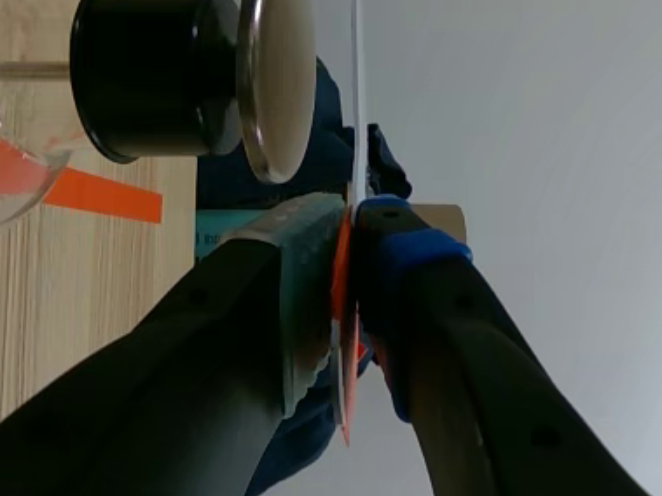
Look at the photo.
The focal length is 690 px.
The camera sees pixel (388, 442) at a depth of 161.0 centimetres.
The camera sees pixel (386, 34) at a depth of 98.3 centimetres.
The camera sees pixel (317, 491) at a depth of 177.9 centimetres.
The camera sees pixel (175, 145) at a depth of 14.5 centimetres.
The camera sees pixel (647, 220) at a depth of 110.1 centimetres.
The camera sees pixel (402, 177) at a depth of 65.5 centimetres.
